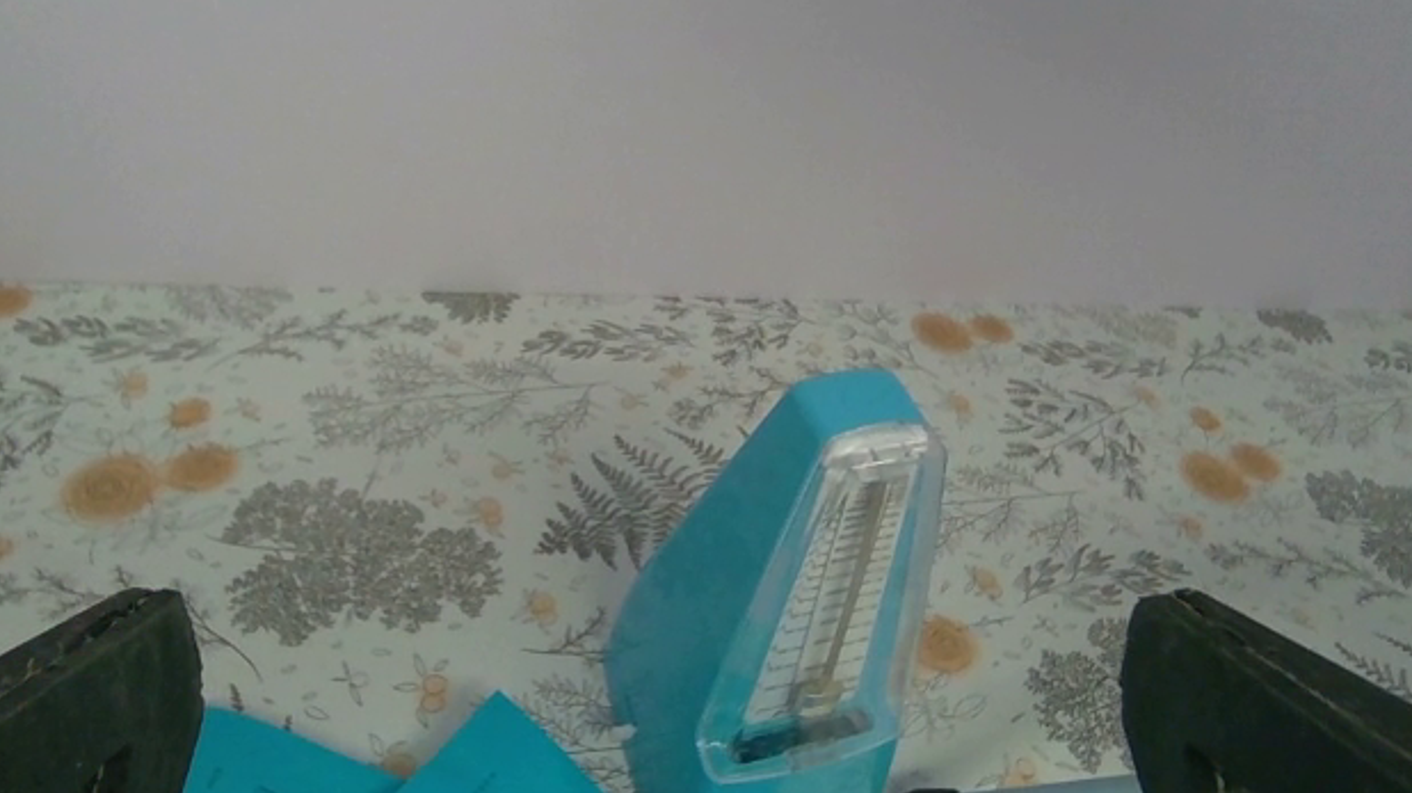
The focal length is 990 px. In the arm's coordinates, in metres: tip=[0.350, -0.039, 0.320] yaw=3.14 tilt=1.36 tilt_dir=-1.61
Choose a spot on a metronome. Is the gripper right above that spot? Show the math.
Metronome: at (771, 615)
Spot straight below the gripper: below the image
Gap right in the image: about 0.067 m
Gap up in the image: about 0.137 m
Image right, in the arm's axes = (cos(yaw), sin(yaw)) = (cos(3.14), sin(3.14)) = (-1.000, 0.002)
Image up, in the arm's axes = (-sin(yaw), cos(yaw)) = (-0.002, -1.000)
Move = gap right * image right + gap up * image up = 0.067 * (-1.000, 0.002) + 0.137 * (-0.002, -1.000) = (-0.067, -0.137) m
New position = tip + move = (0.350, -0.039) + (-0.067, -0.137) = (0.283, -0.176) m
Distance to move = sqrt((-0.067)^2 + (-0.137)^2) = 0.153 m
Lined up (within 0.02 m)? 0.153 >= 0.02, so no
